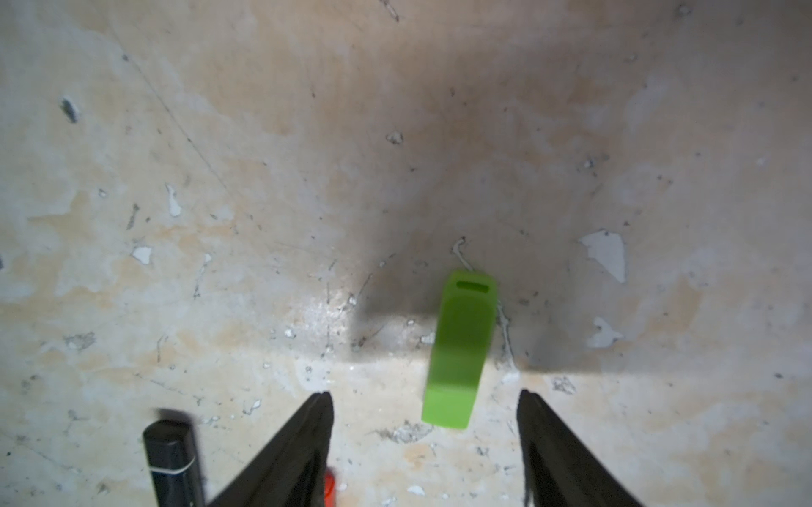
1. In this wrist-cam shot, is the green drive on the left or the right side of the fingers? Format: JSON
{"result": "right"}
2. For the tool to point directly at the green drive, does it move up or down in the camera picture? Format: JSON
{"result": "up"}
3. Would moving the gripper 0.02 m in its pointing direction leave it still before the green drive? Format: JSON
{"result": false}
